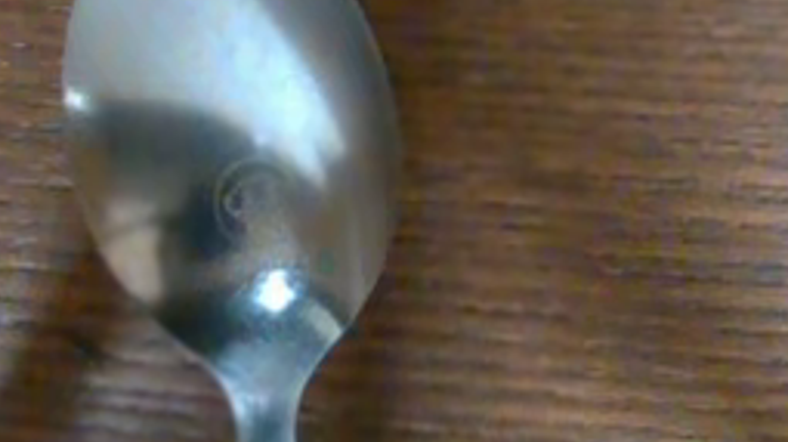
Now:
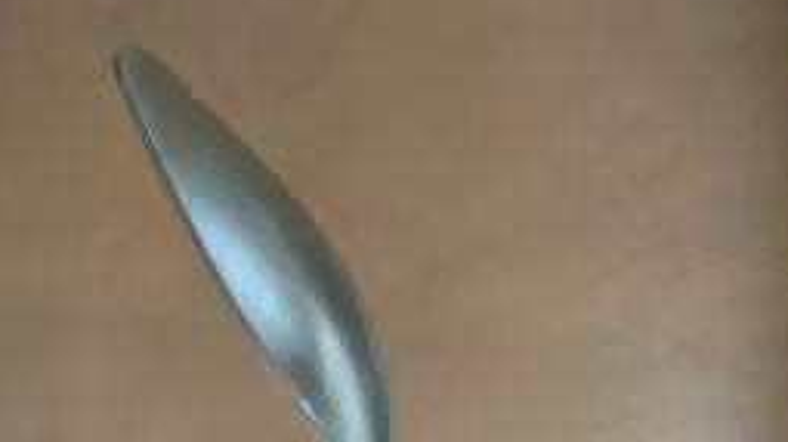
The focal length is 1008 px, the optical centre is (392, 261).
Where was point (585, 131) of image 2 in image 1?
out of view
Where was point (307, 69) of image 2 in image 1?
out of view
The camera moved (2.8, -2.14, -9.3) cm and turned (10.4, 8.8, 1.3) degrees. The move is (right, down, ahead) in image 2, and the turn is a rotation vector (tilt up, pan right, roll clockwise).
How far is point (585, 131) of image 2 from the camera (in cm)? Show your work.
Match in image 1: out of view, so can't triangulate
Depth by eye ~ 18.7 cm
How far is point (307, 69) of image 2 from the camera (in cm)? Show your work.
Match in image 1: out of view, so can't triangulate
Depth by eye ~ 18.3 cm
